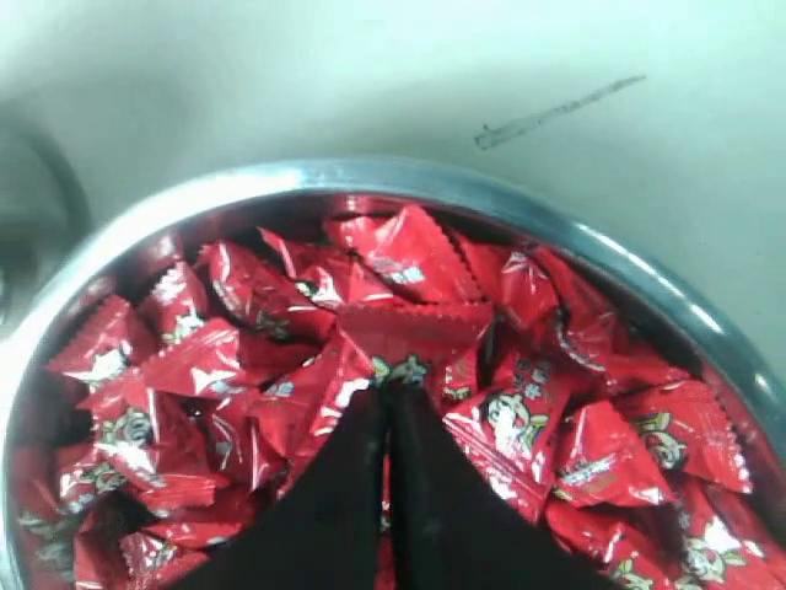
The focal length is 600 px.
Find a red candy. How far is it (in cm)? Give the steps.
Pixel: (680, 420)
Edges: (655, 387), (732, 489)
Apparent size = sqrt((732 - 655)^2 + (489 - 387)^2) = 128 px
True size ≈ 2.9 cm
Distance from the camera = focal length * true size / apparent size = 600 * 2.9 / 128 = 13.6 cm
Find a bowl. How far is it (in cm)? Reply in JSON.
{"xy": [287, 196], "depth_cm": 13.5}
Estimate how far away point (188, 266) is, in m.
0.169
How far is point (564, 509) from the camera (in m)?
0.155
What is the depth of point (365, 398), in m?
0.108
